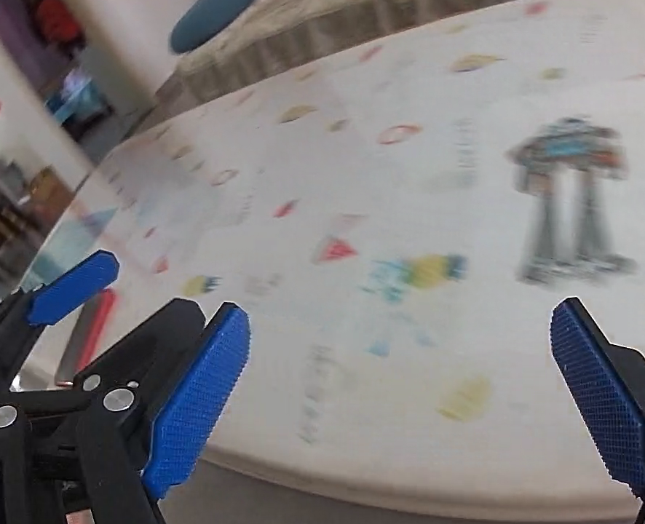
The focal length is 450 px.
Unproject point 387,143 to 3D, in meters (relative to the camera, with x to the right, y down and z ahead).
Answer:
(0.073, -0.133, 0.488)

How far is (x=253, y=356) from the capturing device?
1.298 feet

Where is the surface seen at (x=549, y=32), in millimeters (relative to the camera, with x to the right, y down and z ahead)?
(287, -291, 462)

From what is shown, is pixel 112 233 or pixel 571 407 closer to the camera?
pixel 571 407

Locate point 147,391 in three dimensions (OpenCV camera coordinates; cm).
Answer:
(-3.6, 2.7, 8.4)

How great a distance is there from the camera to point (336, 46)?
4.202 feet

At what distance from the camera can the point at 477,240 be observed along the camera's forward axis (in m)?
0.342

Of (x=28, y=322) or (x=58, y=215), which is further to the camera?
(x=58, y=215)

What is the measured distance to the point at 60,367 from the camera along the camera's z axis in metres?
0.580

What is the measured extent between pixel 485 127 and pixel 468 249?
0.156 meters

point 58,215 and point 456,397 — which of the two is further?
point 58,215

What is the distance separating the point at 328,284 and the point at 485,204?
0.507 ft

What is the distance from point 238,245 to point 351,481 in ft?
1.028

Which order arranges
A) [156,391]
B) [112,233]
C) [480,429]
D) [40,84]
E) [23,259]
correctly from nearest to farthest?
[156,391]
[480,429]
[112,233]
[23,259]
[40,84]

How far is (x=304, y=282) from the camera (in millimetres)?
421

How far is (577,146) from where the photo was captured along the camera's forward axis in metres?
0.337

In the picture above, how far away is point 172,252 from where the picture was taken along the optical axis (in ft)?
1.957

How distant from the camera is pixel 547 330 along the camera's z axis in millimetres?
266

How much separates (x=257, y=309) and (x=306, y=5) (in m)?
1.199

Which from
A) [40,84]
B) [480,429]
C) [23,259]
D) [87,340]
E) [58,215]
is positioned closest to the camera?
[480,429]

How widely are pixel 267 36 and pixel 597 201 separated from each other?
1325mm

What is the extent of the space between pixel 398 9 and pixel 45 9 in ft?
10.170

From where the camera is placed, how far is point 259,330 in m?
0.412
